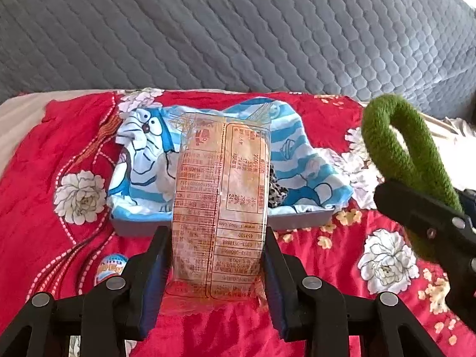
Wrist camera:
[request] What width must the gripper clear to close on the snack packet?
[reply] ~3.7 centimetres
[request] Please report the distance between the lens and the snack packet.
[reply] ~9.9 centimetres
